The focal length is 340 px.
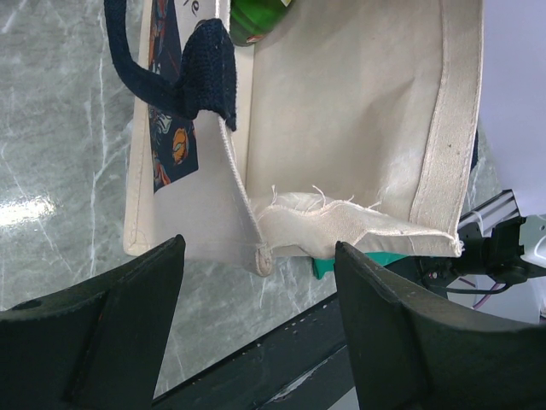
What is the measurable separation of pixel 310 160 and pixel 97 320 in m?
0.266

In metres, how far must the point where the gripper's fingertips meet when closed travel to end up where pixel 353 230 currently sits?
0.050

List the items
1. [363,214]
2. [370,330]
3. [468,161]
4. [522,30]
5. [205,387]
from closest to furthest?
[370,330]
[363,214]
[468,161]
[205,387]
[522,30]

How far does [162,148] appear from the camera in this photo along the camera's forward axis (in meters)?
0.238

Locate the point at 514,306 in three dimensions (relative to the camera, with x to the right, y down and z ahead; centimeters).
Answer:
(51.0, 20.8, 69.4)

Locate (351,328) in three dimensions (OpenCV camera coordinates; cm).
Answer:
(2.8, 4.2, 11.6)

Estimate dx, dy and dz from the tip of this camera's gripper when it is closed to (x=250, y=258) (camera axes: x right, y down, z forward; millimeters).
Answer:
(-3, 4, -9)

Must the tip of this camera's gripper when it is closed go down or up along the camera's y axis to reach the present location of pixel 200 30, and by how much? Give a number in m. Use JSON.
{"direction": "up", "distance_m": 0.084}

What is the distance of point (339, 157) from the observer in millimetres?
294

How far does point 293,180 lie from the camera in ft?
1.087

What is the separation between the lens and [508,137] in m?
0.716

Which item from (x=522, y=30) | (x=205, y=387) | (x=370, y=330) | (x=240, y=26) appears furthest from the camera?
(x=522, y=30)

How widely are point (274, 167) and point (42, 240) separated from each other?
22.7 cm

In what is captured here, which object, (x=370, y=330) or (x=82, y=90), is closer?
(x=370, y=330)

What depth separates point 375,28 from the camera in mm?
290

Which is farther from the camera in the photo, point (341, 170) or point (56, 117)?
point (56, 117)

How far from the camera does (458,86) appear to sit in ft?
0.768

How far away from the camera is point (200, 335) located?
352 mm

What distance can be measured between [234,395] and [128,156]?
0.276 m

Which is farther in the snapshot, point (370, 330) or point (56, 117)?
point (56, 117)

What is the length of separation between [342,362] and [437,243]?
1.022ft

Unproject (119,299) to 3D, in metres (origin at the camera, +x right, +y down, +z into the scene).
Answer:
(-0.041, 0.025, 0.089)

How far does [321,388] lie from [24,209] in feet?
1.237

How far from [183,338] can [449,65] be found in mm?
341

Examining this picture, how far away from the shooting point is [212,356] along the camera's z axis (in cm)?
35.6

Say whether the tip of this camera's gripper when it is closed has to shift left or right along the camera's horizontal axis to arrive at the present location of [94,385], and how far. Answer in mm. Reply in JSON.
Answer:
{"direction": "left", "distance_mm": 36}

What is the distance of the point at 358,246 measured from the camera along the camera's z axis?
169 mm
